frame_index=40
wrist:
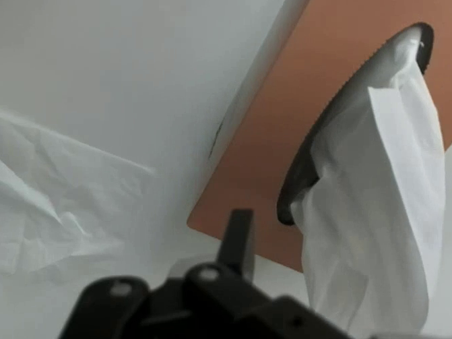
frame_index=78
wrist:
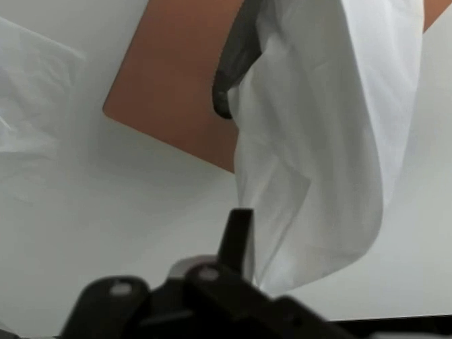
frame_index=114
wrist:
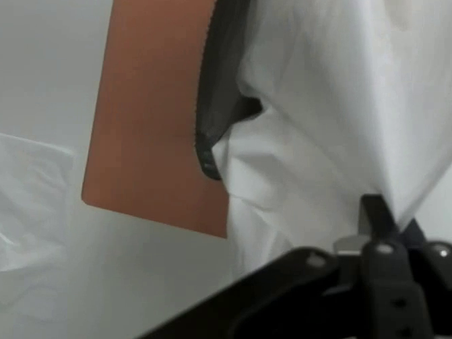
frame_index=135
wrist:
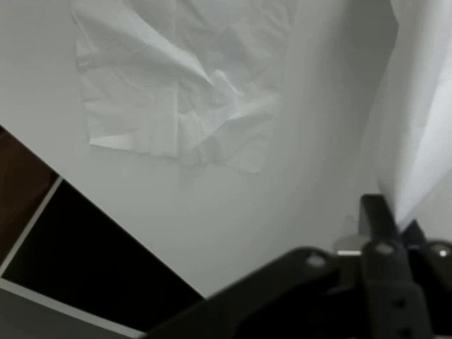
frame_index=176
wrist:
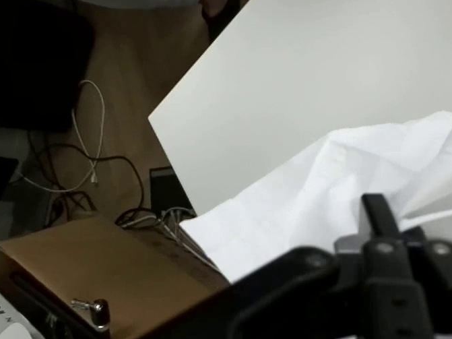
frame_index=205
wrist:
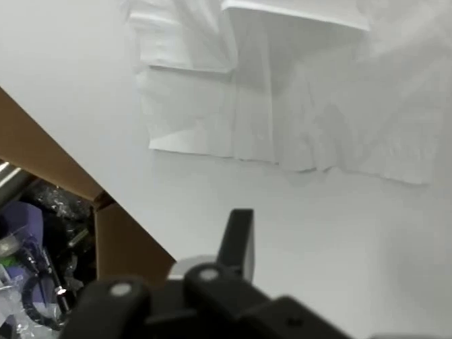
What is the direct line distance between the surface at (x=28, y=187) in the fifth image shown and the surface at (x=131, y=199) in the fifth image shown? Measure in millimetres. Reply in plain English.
About 563 mm, straight-line.
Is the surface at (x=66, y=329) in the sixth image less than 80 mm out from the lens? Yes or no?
no
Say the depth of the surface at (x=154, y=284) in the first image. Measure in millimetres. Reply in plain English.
Somewhere near 596 mm.
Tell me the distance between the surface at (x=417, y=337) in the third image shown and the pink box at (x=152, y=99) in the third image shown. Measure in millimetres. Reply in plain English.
Around 157 mm, point to point.
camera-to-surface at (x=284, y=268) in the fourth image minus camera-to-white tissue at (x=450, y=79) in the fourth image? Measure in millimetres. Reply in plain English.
Close to -21 mm.
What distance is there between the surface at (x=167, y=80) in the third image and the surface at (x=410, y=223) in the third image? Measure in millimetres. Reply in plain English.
It comes to 116 mm.
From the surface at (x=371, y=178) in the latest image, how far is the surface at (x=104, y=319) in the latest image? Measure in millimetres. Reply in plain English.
Best guess: 238 mm.
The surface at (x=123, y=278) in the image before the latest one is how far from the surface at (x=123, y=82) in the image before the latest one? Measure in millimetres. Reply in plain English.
Around 754 mm, point to point.
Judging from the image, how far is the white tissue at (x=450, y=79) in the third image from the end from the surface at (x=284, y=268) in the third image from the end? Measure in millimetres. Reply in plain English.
I get 75 mm.
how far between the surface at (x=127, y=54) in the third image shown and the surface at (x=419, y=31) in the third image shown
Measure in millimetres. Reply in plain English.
Roughly 114 mm.
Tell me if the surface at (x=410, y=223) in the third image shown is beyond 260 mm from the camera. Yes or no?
no
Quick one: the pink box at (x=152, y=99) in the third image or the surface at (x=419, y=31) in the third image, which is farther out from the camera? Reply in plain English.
The pink box at (x=152, y=99) in the third image is the more distant one.
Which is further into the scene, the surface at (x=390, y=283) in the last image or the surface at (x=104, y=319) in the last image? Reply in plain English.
My answer is the surface at (x=390, y=283) in the last image.
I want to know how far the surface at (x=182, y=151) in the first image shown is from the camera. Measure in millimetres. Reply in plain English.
473 mm or so.
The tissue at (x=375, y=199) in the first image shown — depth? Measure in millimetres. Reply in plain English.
Approximately 240 mm.
